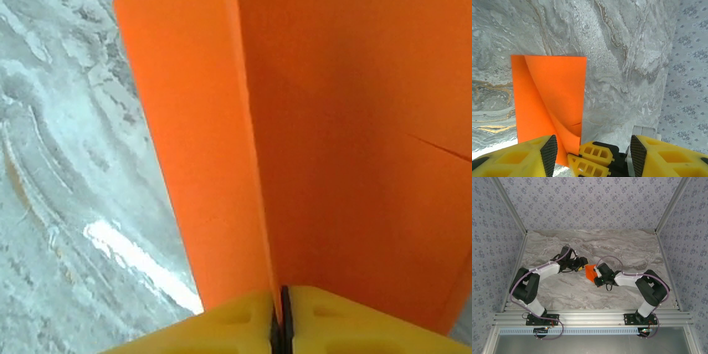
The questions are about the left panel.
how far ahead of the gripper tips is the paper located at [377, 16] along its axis 2.4 centimeters more.
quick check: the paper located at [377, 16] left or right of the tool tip The answer is right.
